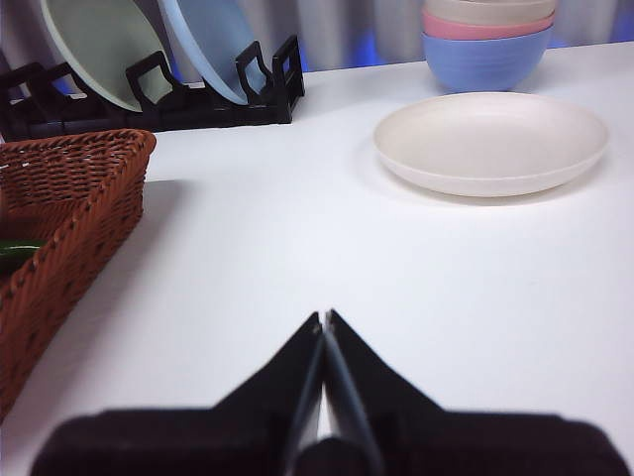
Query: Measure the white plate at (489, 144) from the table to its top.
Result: Its top is 28 mm up.
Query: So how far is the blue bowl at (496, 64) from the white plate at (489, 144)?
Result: About 125 mm.
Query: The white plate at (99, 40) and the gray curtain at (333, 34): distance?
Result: My estimate is 357 mm.
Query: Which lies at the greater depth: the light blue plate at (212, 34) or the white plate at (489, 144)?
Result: The light blue plate is the farther one.
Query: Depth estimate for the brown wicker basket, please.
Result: 414 mm from the camera.
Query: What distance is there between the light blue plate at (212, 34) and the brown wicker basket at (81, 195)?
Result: Straight line: 289 mm.
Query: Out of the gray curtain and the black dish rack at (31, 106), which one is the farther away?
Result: It would be the gray curtain.
